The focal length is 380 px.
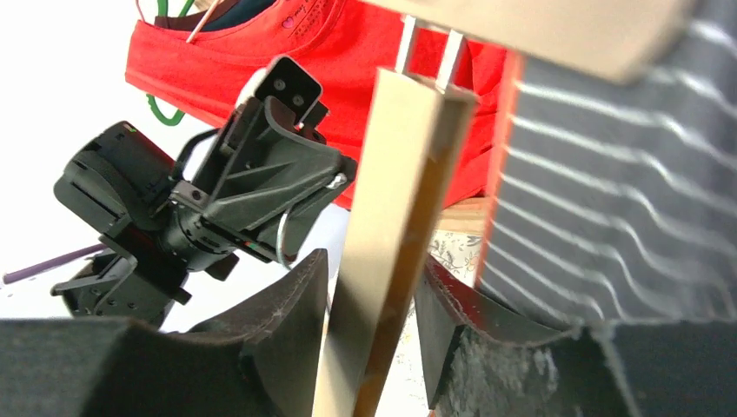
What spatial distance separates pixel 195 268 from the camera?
29.5 cm

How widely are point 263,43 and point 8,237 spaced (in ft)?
1.799

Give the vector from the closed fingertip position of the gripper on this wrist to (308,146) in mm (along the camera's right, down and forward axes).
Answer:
(-32, -52, 46)

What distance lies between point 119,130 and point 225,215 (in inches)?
4.79

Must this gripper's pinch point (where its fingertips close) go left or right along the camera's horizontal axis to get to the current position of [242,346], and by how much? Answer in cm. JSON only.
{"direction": "left", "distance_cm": 1.8}

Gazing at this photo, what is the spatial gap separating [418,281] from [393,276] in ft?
0.034

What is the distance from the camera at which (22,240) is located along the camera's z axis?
1.988 feet

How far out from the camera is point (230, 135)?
0.234 m

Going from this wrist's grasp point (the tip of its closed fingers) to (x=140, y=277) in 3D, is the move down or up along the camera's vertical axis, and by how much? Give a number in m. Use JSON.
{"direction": "down", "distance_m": 0.029}

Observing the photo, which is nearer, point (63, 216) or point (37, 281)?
point (37, 281)

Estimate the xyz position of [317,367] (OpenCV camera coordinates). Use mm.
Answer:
(-18, 51, 124)

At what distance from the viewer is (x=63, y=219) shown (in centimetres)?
62.4

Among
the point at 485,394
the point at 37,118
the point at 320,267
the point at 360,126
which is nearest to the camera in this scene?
the point at 485,394

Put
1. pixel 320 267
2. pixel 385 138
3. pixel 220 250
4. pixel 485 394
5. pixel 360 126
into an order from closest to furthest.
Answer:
pixel 485 394 → pixel 385 138 → pixel 320 267 → pixel 220 250 → pixel 360 126

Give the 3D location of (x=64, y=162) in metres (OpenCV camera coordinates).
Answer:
(-0.509, -0.085, 0.618)

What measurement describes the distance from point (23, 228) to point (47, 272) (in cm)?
43.8

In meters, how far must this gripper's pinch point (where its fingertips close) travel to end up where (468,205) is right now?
0.231

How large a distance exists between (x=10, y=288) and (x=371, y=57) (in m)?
0.391

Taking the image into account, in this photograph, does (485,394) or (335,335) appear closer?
(485,394)

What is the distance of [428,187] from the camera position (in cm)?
9.8

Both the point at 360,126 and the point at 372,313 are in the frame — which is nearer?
the point at 372,313

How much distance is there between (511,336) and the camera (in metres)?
0.067

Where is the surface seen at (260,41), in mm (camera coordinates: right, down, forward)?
(-124, -191, 415)

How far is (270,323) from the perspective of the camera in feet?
0.249

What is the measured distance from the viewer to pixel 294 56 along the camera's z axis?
0.422 meters

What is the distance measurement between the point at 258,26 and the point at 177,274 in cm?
28.0

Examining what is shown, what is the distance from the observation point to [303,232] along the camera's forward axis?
8.25 inches
